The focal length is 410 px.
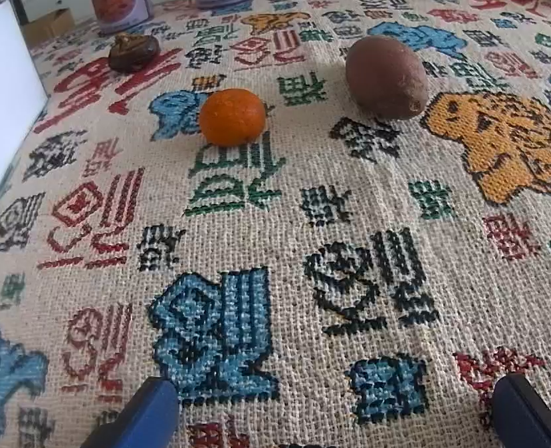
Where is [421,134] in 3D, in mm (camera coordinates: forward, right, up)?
(192, 71, 46)

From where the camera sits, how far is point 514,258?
0.133m

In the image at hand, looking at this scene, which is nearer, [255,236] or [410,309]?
[410,309]

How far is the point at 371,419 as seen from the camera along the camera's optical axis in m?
0.104

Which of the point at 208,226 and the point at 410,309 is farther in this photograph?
the point at 208,226

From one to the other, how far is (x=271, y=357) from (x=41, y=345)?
0.306 ft

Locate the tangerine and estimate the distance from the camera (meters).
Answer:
(231, 116), 0.191 meters

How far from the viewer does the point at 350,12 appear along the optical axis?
32.9 centimetres

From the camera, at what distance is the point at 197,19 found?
0.366 metres

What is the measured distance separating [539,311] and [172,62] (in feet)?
0.958

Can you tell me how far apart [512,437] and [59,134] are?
294mm

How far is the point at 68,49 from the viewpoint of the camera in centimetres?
40.4

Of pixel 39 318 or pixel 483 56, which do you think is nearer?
pixel 39 318

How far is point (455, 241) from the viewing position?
0.143 metres

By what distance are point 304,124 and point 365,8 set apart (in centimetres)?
20.4

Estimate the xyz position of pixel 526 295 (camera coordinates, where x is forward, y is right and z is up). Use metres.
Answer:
(0.121, 0.086, -0.023)

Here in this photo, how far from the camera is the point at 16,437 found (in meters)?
0.112

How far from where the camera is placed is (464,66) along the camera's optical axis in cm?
24.1
